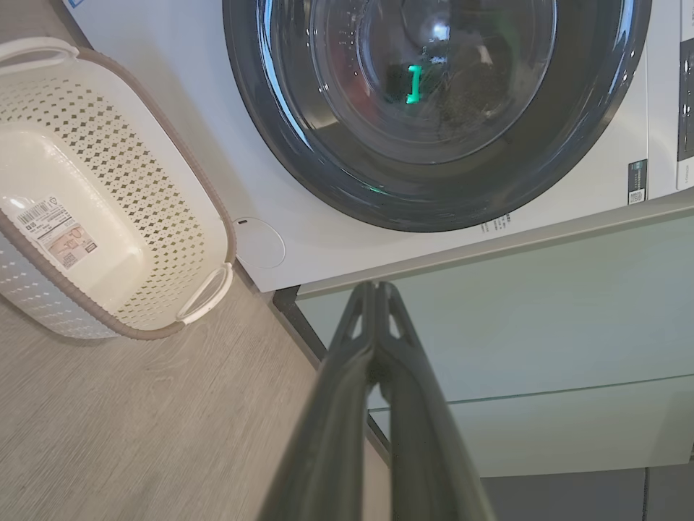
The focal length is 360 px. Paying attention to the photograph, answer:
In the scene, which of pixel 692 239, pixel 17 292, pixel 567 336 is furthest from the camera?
pixel 567 336

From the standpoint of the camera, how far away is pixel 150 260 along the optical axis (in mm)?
557

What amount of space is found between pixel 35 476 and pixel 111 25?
0.575 m

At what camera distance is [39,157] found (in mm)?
467

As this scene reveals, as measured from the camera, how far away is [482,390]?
31.49 inches

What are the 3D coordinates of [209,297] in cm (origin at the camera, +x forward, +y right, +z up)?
(46.5, -17.1, -4.6)

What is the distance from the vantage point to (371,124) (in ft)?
1.622

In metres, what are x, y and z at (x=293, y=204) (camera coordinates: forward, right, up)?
(0.605, -0.088, 0.094)

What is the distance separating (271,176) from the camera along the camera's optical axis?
58.4 centimetres

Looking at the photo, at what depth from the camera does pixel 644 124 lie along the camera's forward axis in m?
0.397

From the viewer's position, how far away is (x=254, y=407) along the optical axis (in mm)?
710

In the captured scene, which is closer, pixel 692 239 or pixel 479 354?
pixel 692 239

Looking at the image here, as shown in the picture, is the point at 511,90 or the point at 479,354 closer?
the point at 511,90

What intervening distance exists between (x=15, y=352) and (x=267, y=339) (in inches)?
16.84

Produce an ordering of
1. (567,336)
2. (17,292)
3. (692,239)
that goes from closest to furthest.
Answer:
(17,292)
(692,239)
(567,336)

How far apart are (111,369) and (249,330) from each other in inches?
10.81

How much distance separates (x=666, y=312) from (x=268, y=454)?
0.786m

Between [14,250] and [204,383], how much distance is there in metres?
0.377

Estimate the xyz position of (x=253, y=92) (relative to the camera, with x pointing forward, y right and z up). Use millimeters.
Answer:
(477, -123, 222)

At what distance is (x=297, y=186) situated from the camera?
0.582 m

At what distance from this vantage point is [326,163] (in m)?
0.509

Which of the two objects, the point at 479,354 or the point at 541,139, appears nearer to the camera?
the point at 541,139

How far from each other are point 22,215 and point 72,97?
0.151m
